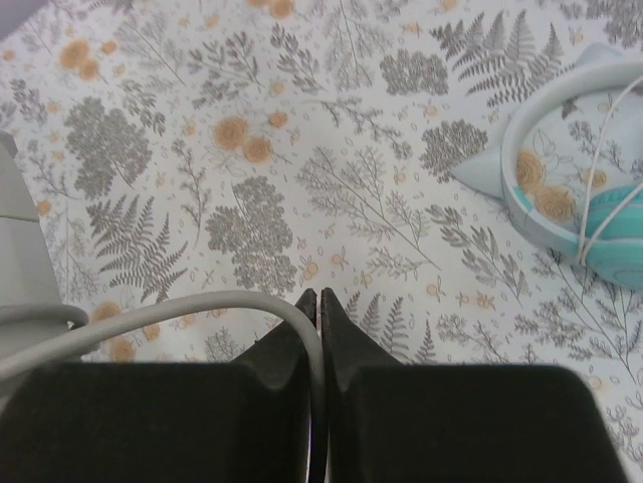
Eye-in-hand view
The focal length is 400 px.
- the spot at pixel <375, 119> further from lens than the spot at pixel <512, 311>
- Yes.
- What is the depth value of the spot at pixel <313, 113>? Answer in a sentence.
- The image puts the spot at pixel <313, 113> at a depth of 40.6 centimetres.
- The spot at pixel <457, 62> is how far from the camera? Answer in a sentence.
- The range from the camera to the spot at pixel <457, 62> is 38.0 centimetres.
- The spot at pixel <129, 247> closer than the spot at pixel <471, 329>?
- No.
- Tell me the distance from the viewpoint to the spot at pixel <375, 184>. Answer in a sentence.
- The camera sees the spot at pixel <375, 184> at a depth of 37.2 centimetres.
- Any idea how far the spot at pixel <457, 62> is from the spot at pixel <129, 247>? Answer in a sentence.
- From the spot at pixel <457, 62> to the spot at pixel <129, 247> it is 38.7 centimetres.
